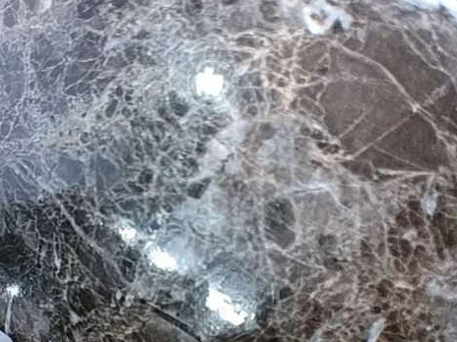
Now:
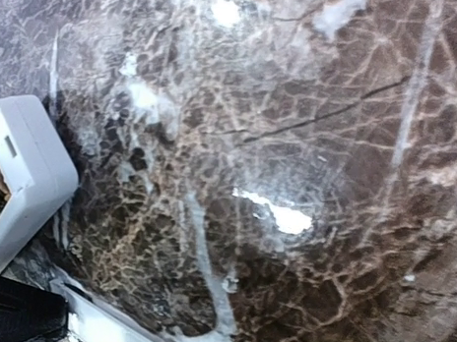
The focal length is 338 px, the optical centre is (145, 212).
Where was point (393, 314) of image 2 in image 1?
out of view
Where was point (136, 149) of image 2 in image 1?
out of view
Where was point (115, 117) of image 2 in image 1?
out of view
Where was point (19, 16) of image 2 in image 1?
out of view
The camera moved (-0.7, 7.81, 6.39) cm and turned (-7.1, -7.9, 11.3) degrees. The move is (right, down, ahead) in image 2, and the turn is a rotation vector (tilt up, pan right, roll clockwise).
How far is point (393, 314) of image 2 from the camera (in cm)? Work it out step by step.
In image 1: out of view, so can't triangulate
Depth by eye ~ 4.9 cm
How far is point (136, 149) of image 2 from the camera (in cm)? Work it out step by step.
In image 1: out of view, so can't triangulate
Depth by eye ~ 8.1 cm
